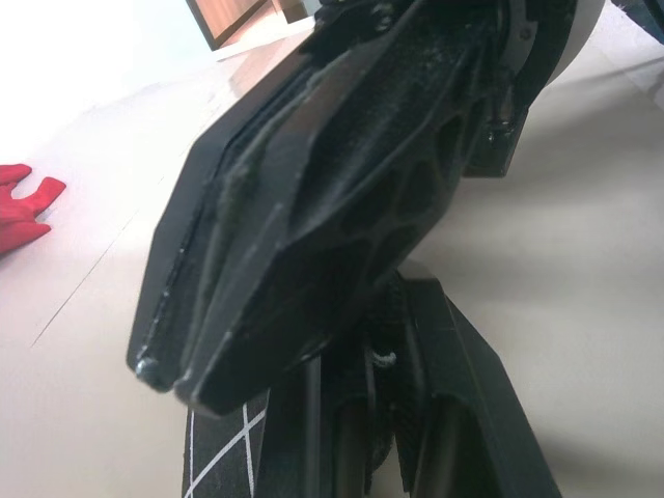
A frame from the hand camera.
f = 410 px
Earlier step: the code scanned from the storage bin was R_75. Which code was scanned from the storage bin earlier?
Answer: R_75
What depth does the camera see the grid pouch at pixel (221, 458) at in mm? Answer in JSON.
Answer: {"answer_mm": 70}
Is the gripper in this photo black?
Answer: Yes, the gripper is black.
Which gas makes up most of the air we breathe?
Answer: Nitrogen
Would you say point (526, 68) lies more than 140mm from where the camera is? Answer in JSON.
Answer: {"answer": false}
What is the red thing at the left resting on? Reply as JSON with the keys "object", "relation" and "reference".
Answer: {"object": "red thing", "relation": "on", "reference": "pale surface"}
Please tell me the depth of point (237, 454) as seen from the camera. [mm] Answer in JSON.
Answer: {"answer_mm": 69}
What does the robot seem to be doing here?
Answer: It seems to be reaching for or handling a dark item with crossing white lines, though the photo doesn't show the exact goal.
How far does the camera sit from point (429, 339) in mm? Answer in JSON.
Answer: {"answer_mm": 63}
